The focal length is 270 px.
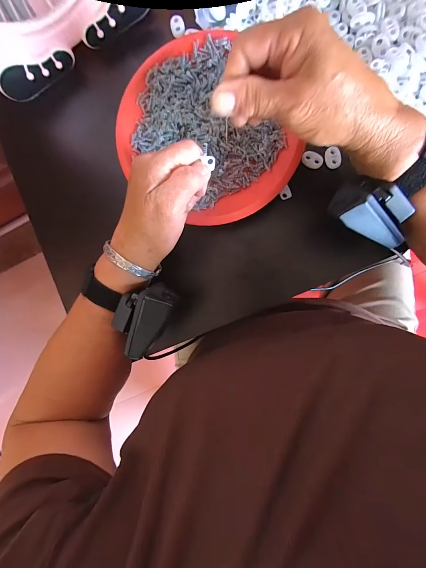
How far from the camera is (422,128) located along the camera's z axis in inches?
7.61

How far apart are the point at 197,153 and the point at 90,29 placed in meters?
0.219

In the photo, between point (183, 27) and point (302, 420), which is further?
point (183, 27)

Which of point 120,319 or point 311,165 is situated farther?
point 311,165

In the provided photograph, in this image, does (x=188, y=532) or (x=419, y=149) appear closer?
(x=188, y=532)

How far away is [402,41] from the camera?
0.274 meters

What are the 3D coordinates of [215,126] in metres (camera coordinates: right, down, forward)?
(0.002, -0.167, 0.292)

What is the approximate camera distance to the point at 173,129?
0.296m

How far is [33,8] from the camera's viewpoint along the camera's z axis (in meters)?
0.310

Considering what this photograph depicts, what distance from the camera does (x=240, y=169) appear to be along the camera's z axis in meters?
0.299

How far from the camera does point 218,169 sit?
0.984ft

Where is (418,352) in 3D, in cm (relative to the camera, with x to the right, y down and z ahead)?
(15.2, 5.0, 20.2)

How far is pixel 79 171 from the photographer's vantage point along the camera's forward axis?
50.0cm

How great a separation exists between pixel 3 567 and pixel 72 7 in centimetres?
45.8

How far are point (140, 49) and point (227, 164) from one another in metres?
0.206

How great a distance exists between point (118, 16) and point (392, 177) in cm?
32.8

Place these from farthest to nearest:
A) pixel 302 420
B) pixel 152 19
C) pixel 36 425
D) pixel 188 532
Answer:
pixel 152 19, pixel 36 425, pixel 302 420, pixel 188 532

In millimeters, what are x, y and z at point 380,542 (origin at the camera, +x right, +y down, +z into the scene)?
(76, 117, 124)

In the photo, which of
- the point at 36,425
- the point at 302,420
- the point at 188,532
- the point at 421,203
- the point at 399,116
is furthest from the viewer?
the point at 36,425

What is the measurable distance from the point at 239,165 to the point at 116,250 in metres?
0.164

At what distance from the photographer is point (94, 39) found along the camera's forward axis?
1.006 feet

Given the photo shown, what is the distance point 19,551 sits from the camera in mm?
151

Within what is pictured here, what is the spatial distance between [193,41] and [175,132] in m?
0.090
